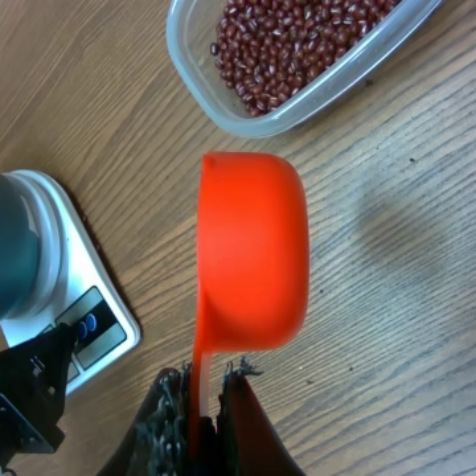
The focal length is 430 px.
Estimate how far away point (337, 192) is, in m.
0.287
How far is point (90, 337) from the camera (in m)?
0.384
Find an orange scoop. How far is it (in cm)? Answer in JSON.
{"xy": [253, 265], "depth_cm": 9.1}
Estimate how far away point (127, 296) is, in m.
0.384
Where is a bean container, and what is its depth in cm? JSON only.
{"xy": [226, 110], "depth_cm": 25.3}
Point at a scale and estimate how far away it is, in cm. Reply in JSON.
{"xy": [74, 298], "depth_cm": 38.6}
